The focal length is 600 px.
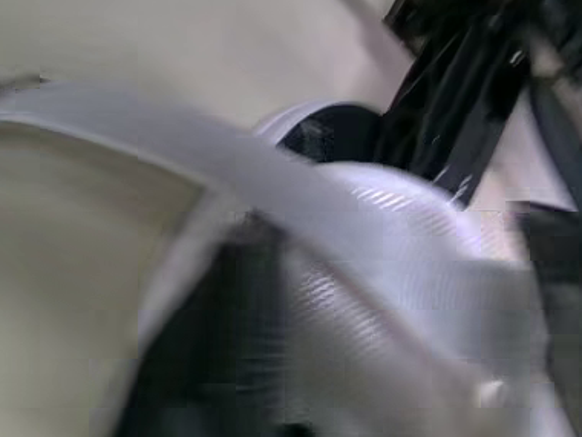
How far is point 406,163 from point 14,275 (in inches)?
3.46

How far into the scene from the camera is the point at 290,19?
0.172 meters

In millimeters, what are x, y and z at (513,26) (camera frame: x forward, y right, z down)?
(148, 57, -49)

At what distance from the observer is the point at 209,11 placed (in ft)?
0.504

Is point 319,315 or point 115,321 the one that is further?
point 115,321

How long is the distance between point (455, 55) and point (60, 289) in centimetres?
10.7

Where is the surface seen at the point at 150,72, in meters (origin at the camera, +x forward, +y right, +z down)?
(0.141, -0.033, -0.034)

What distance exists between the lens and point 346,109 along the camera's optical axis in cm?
15.5

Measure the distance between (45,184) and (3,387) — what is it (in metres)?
0.040

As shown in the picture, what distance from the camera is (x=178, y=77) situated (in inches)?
5.77

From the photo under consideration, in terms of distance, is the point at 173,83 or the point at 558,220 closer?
the point at 558,220

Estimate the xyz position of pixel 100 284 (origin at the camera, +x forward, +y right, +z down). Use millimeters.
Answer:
(132, -40, 14)

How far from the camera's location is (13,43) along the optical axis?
0.121m

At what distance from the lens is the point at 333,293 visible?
9.6 centimetres

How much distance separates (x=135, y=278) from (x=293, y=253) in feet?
0.175

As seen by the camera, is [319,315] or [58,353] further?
[58,353]

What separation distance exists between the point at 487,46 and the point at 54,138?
0.348ft

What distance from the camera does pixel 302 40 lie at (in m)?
0.174

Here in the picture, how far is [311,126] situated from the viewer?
152 millimetres

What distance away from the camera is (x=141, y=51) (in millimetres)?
140
